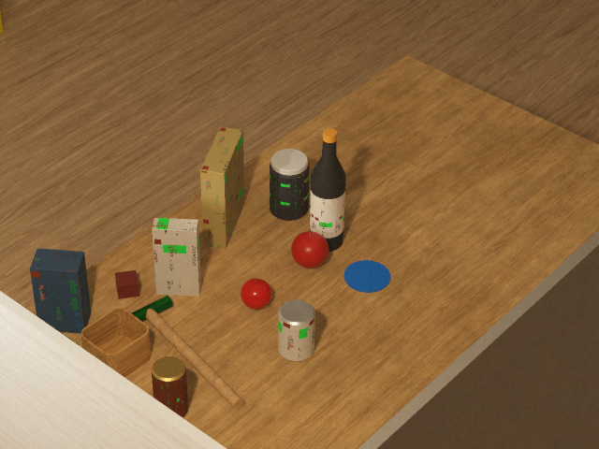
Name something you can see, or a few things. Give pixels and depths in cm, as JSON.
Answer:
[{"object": "box", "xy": [222, 187], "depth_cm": 300.6}, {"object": "coaster", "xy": [367, 276], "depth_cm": 305.1}]

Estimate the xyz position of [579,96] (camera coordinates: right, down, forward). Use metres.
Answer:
(0.951, -0.433, 4.753)

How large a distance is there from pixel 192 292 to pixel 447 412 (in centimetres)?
97.9

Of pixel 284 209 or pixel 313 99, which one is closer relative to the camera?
pixel 284 209

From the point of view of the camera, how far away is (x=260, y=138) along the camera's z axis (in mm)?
4544

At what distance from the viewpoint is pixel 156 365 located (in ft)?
8.769

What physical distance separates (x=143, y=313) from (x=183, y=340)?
0.374 feet

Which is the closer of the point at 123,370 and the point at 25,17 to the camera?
the point at 123,370

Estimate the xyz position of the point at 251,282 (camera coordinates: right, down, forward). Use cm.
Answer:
(-10.1, 12.1, 294.9)

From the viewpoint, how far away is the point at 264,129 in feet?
15.037

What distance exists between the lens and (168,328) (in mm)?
2887

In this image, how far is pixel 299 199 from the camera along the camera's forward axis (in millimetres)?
3160

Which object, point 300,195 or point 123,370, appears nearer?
point 123,370

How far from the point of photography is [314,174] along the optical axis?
9.869ft

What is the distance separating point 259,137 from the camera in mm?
4551

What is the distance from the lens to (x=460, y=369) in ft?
6.918

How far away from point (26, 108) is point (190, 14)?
0.787 meters

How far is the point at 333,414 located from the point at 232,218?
590mm
